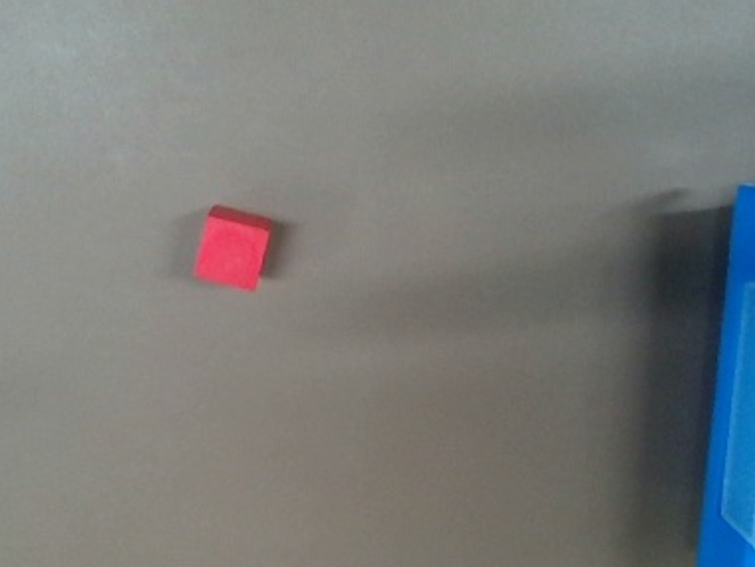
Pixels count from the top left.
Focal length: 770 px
For my lab report, what is the width of the red cube? Reply in plain English. Answer: Just about 0.035m.
what depth is the red cube at
Reply in plain English. Answer: 0.409m or so.
